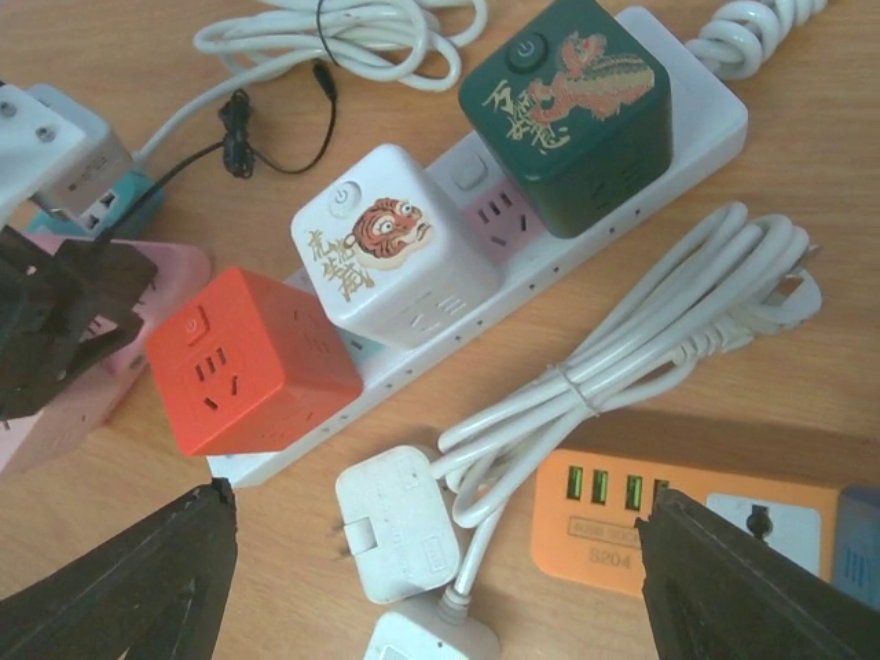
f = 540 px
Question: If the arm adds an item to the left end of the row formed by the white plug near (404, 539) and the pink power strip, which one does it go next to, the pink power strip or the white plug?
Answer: The pink power strip

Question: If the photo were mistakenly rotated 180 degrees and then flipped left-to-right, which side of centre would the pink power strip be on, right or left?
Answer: Left

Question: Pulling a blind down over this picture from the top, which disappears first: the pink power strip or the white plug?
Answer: The pink power strip

